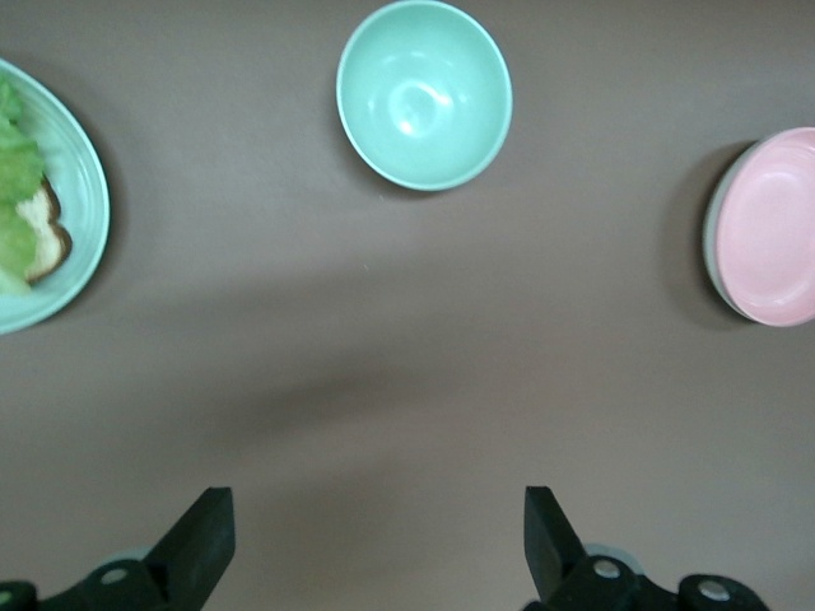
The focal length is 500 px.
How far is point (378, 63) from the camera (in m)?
0.387
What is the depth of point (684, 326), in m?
0.522
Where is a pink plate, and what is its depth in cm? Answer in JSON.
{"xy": [771, 229], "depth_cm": 51.6}
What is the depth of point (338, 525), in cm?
47.1
